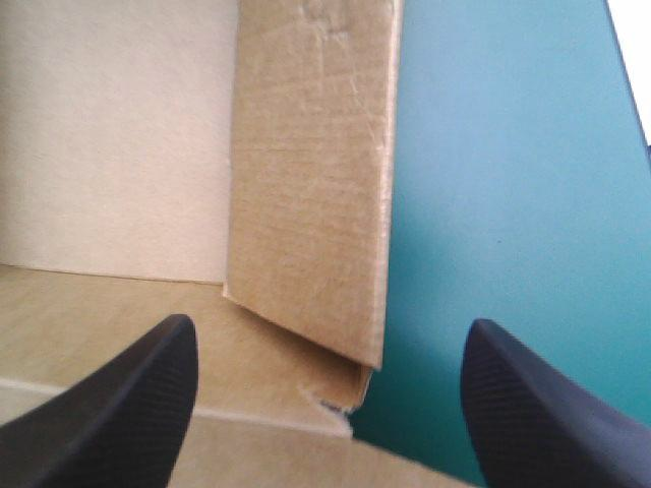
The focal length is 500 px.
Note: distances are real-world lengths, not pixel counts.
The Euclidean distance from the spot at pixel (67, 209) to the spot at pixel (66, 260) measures 1 inch.
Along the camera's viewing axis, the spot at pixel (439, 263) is 10 inches out.
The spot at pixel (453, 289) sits 10 inches from the camera.
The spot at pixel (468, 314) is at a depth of 10 inches.
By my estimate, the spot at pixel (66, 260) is 11 inches from the camera.
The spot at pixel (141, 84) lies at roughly 10 inches from the camera.
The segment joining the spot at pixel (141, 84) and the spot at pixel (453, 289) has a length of 7 inches.
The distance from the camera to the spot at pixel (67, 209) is 11 inches.
